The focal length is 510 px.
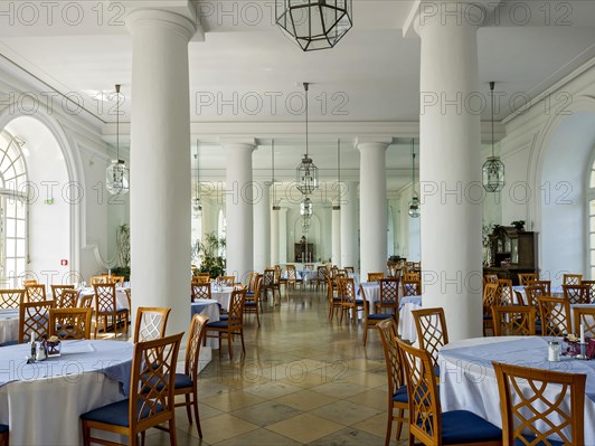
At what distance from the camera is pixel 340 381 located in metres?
5.47

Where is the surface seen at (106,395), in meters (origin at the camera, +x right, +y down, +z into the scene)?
(-1.23, 1.11, 3.31)

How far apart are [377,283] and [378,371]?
12.7ft

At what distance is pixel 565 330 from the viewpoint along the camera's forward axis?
574cm

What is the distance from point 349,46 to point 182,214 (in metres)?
3.39

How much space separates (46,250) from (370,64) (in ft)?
23.6

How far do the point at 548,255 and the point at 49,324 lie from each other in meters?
9.02

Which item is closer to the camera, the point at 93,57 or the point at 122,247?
the point at 93,57

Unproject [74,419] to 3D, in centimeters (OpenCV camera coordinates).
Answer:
(-133, 117, 307)

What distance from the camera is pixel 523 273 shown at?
10.2 m

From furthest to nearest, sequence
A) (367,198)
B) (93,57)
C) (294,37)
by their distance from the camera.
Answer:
(367,198), (93,57), (294,37)

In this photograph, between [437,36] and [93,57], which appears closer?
[437,36]

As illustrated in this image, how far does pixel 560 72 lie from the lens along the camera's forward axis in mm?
8325

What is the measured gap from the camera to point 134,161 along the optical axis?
523 centimetres

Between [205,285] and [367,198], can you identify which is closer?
[205,285]

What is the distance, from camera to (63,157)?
10.1m

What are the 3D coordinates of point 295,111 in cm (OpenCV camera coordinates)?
(-3, -227, 1037)

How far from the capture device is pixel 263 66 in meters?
7.79

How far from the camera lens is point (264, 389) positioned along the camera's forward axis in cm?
519

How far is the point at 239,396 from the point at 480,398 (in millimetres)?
2619

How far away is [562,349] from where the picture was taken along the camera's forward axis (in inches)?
131

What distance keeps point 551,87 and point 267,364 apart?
23.1ft

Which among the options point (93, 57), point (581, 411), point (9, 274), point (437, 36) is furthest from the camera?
point (9, 274)
